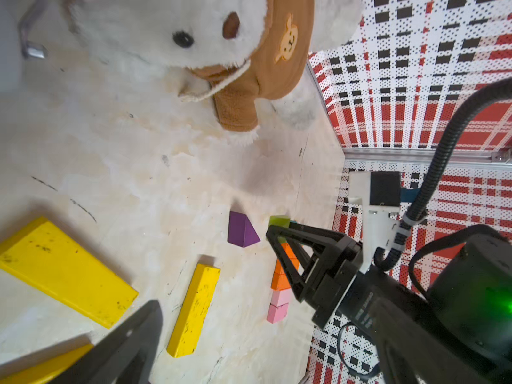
Is the purple triangle block at 242,234 a place that the plush bear reaches by moving closer to the camera or farther from the camera?
farther
Would carrying the plush bear to the pink block at 278,312 move it farther from the camera or closer to the camera?
farther
In the robot's view, is the purple triangle block at 242,234 wider than 3in? Return a boolean.
false
The purple triangle block at 242,234 remains still. In the picture, must the plush bear travel down or up to get to it?
down
Which direction on screen, down or up, brings the purple triangle block at 242,234 to the pink block at 278,312?
down
